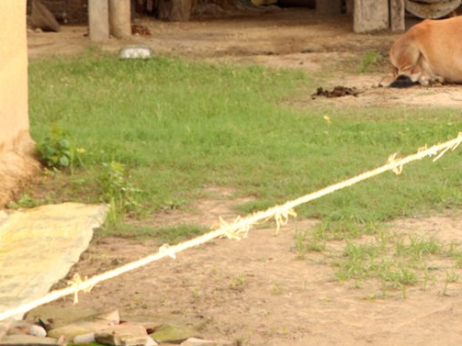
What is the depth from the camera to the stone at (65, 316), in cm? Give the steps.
Opposite edges: (22, 318), (115, 307)
Actual size across the line of sight ≈ 36.9 cm
Apparent size = √((115 − 22)² + (318 − 307)²) = 94 px
Focal length ≈ 1300 px
Depth = focal length × actual size ÷ apparent size = 1300 × 36.9 ÷ 94 = 510.3 cm
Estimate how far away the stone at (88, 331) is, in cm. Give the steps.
Opposite edges: (48, 334), (118, 322)
Actual size across the line of sight ≈ 26.4 cm
Apparent size = √((118 − 48)² + (334 − 322)²) = 71 px
Depth = focal length × actual size ÷ apparent size = 1300 × 26.4 ÷ 71 = 483.4 cm
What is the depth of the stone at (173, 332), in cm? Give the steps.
Opposite edges: (151, 334), (195, 333)
Actual size across the line of sight ≈ 16.7 cm
Apparent size = √((195 − 151)² + (334 − 333)²) = 44 px
Depth = focal length × actual size ÷ apparent size = 1300 × 16.7 ÷ 44 = 493.4 cm
